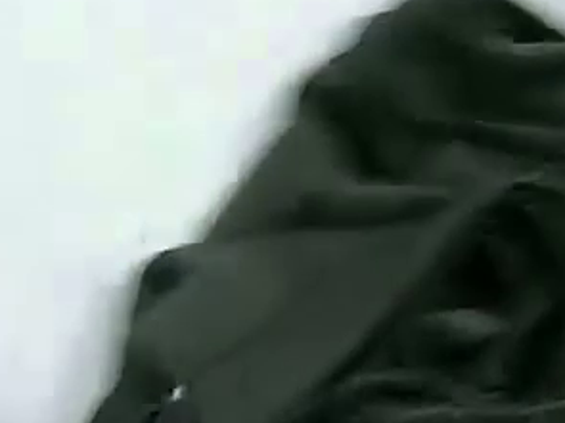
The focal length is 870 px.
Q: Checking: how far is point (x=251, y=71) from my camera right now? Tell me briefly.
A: About 0.205 meters.
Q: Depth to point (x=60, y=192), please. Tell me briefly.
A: 0.209 meters from the camera.
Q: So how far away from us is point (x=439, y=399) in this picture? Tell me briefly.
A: The camera is 0.190 meters from point (x=439, y=399).
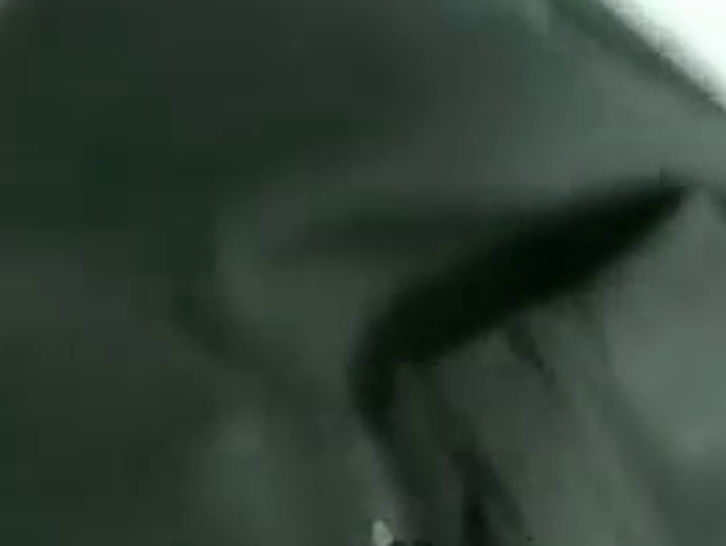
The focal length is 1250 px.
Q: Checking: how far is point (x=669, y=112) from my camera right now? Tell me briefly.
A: About 0.175 meters.
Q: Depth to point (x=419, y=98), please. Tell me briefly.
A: 0.169 meters from the camera.
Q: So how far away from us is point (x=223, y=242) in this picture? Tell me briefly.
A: The camera is 0.170 meters from point (x=223, y=242).
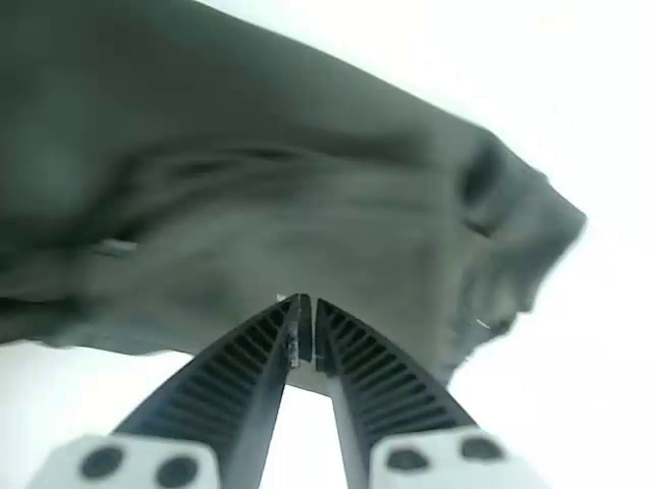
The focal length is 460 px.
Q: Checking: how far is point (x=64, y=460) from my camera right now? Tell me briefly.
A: About 0.068 meters.
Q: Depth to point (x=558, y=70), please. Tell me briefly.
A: 0.161 meters from the camera.
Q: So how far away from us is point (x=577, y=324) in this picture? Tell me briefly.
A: The camera is 0.197 meters from point (x=577, y=324).
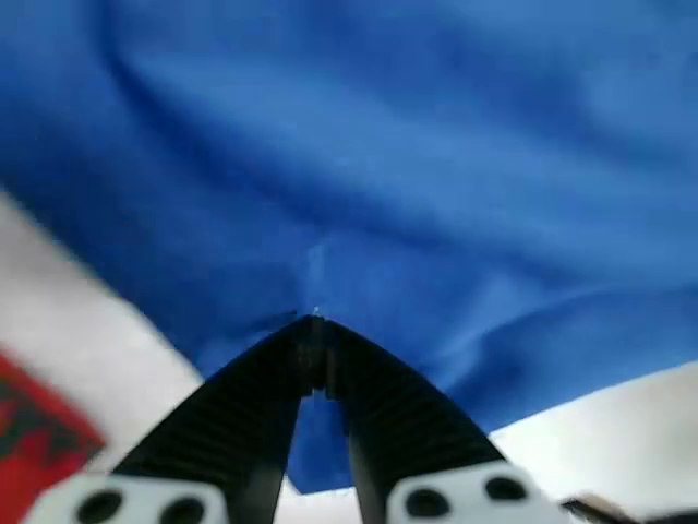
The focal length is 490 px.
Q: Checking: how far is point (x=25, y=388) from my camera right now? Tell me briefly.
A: About 0.124 meters.
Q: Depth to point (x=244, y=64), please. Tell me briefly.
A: 0.095 meters from the camera.
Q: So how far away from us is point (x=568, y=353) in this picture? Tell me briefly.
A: The camera is 0.144 meters from point (x=568, y=353).
